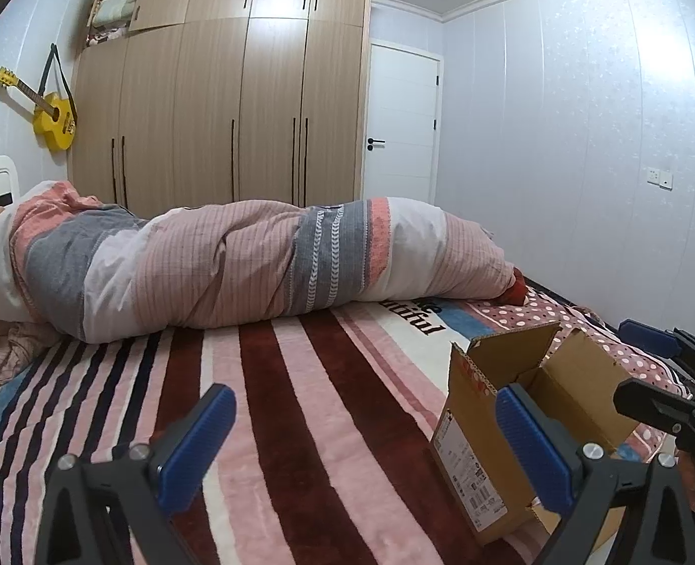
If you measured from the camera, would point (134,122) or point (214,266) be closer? point (214,266)
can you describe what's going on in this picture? it's a bedroom seen from a gripper, with blue-padded jaws reaching in at the bottom and another one at the right. a striped bed has a bundled-up duvet lying across it and an open cardboard box on the right. behind it there's a tall wooden wardrobe, a white door and a small guitar hanging on the wall.
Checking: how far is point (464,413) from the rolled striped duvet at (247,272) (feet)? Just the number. 1.5
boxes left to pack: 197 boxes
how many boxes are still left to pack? there are 197 boxes left to pack.
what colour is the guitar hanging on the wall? yellow
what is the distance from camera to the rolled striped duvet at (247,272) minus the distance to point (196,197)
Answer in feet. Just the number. -4.1
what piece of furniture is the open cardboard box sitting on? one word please bed
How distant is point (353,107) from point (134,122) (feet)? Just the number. 5.0
